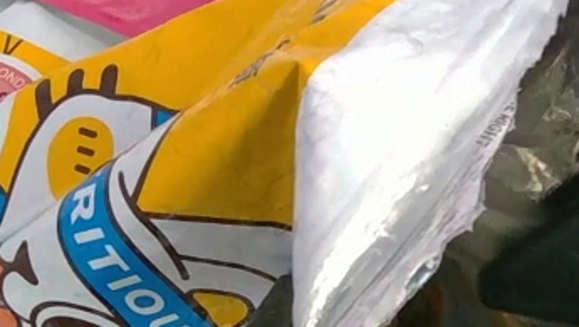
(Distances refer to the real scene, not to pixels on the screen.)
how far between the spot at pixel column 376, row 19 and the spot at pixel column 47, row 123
11.5 cm
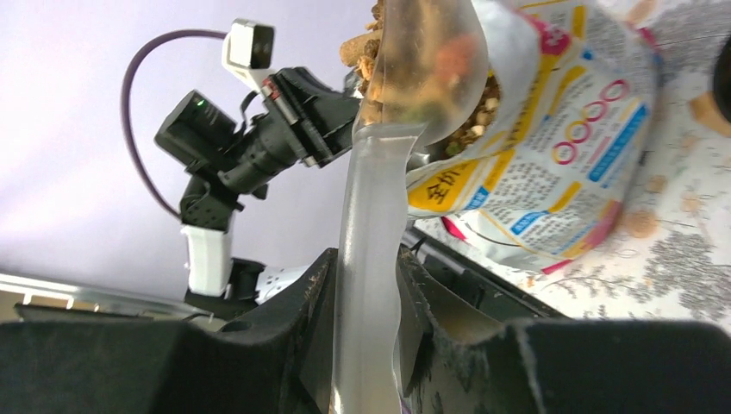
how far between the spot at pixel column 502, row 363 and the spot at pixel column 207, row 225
47.1 cm
